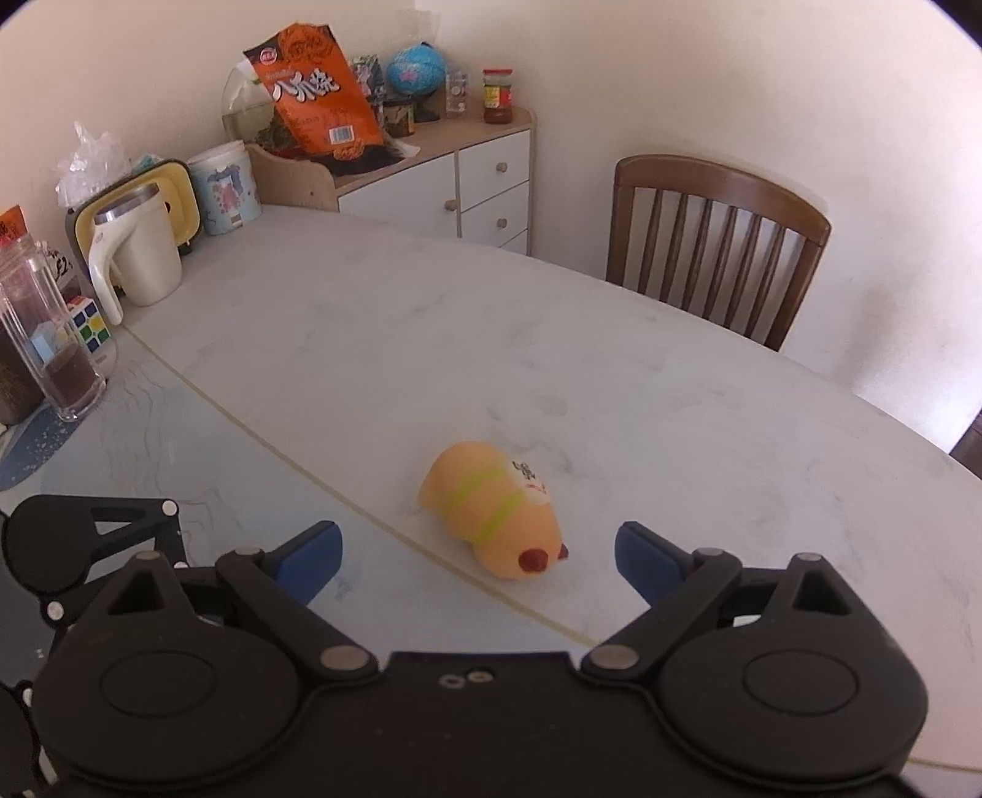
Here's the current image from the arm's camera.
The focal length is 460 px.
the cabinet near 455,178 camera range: 77.0 centimetres.
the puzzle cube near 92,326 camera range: 36.6 centimetres.
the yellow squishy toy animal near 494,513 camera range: 20.1 centimetres.
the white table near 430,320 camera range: 37.5 centimetres.
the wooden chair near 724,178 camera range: 69.8 centimetres.
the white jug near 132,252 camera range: 37.5 centimetres.
